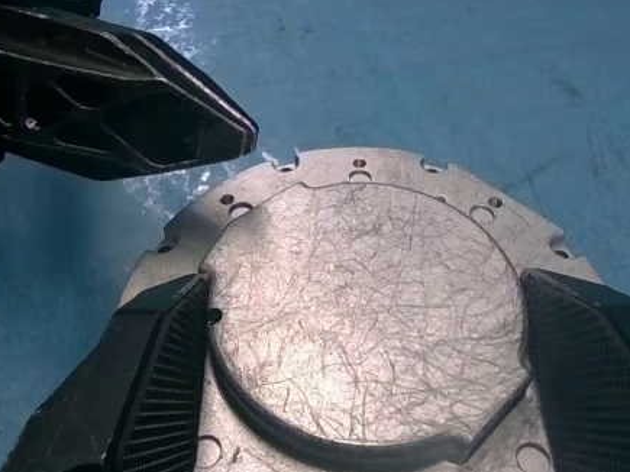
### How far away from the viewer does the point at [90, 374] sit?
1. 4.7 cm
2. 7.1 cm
2. 7.1 cm

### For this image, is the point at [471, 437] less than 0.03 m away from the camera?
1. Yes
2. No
2. No

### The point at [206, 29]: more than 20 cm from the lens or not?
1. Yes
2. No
1. Yes

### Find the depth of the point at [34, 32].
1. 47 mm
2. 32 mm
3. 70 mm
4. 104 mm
4. 104 mm

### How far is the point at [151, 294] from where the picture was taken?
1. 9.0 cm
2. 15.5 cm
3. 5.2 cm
1. 9.0 cm

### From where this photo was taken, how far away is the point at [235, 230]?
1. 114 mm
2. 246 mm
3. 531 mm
1. 114 mm

